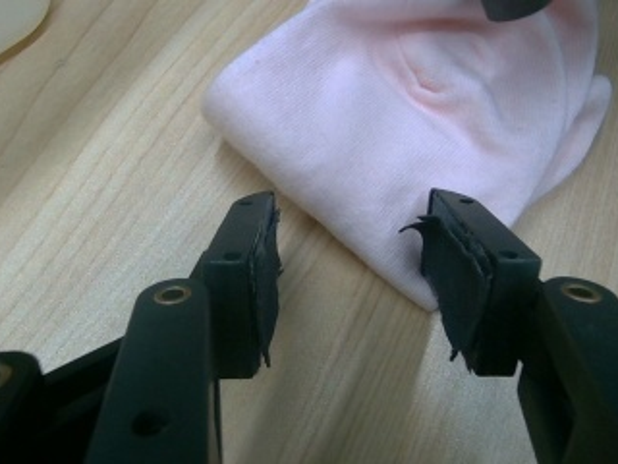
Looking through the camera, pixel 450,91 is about 10.8 cm away.
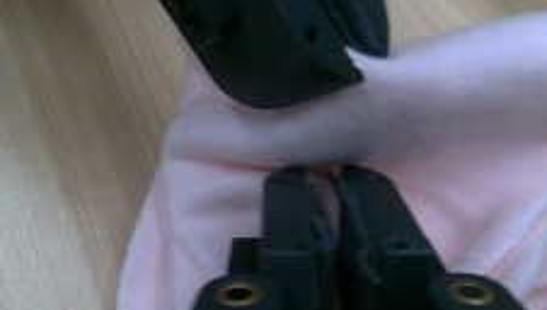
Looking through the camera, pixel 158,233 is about 10.7 cm away.
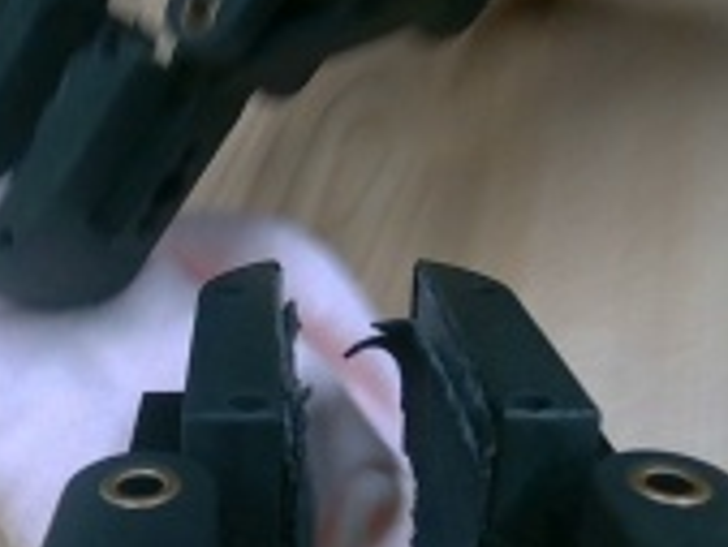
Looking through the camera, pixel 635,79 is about 21.6 cm away.
